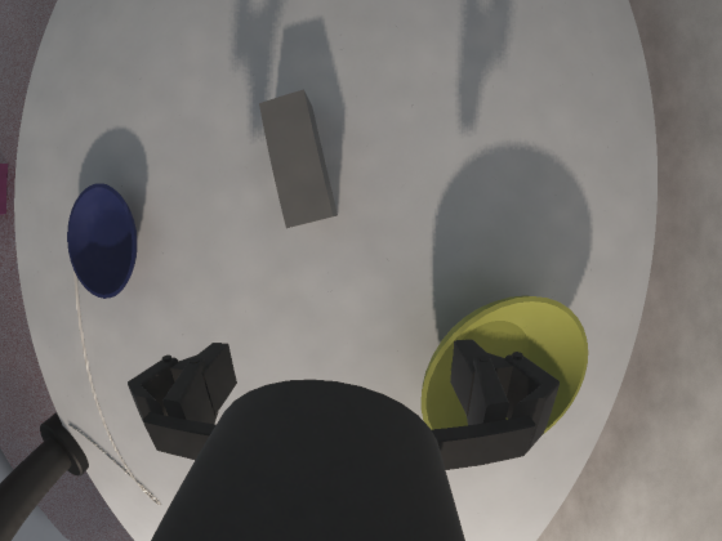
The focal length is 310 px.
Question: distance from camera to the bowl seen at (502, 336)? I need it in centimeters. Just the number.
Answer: 19.3

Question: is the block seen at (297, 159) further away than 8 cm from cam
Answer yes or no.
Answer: Yes.

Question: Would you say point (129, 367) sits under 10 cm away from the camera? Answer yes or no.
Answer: No.

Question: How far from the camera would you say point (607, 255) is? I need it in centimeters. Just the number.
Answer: 18.5

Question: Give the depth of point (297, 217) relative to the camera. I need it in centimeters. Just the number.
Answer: 15.4

